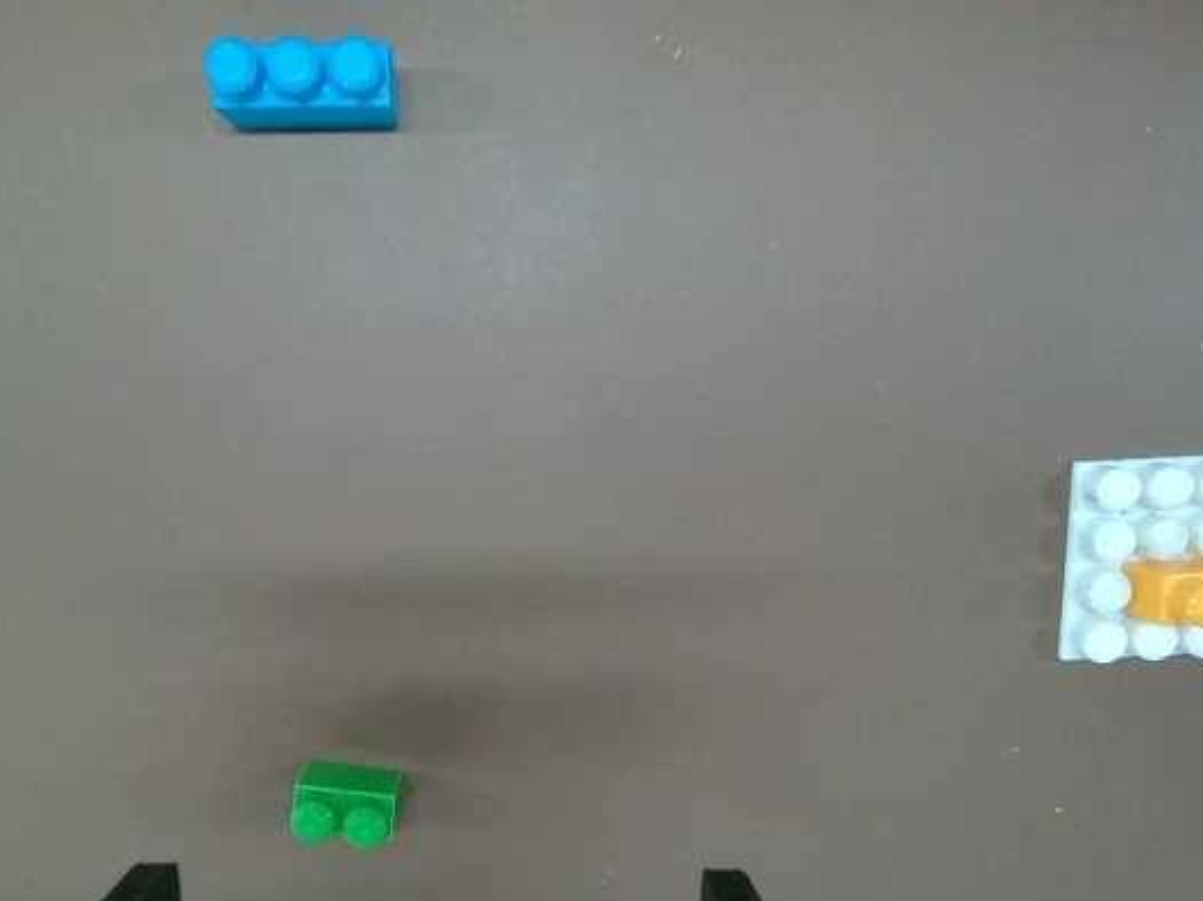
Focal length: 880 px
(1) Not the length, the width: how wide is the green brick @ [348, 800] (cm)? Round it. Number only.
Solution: 4
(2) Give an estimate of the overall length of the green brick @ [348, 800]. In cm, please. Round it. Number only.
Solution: 6
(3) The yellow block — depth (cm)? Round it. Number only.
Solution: 52
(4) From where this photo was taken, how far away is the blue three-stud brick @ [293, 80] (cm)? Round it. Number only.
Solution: 45
